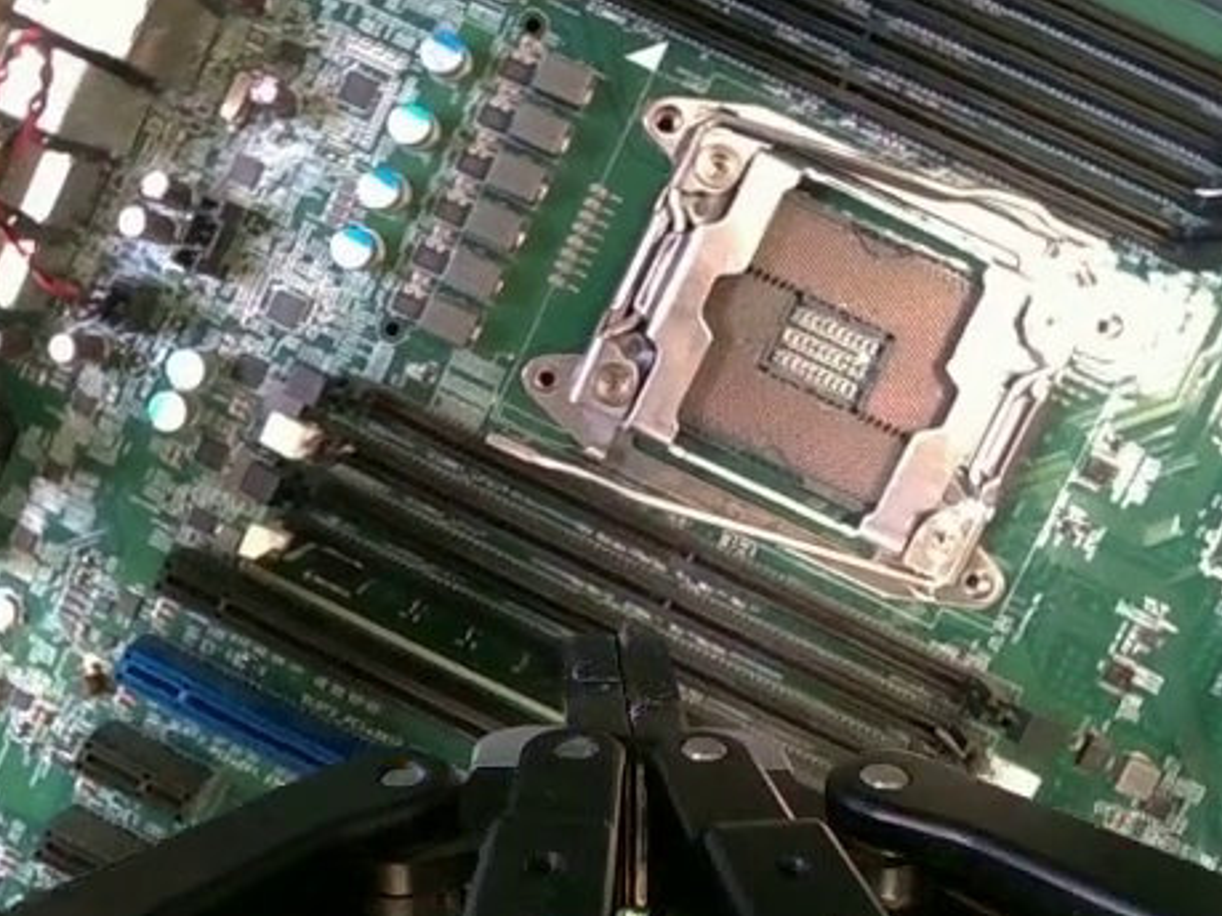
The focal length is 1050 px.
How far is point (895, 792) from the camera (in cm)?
10.1
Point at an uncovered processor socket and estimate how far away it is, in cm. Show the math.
Pixel: (818, 347)
Opposite edges: (623, 282), (1031, 422)
Span in the image = sqrt((1031 - 623)^2 + (422 - 282)^2) = 431 px
True span: about 8.2 cm
Distance = focal length * true span / span in the image = 1050 * 8.2 / 431 = 20.0 cm
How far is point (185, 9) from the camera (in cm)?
19.5
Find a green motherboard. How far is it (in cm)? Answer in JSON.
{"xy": [1180, 603], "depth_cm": 20.1}
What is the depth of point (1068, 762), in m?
0.205
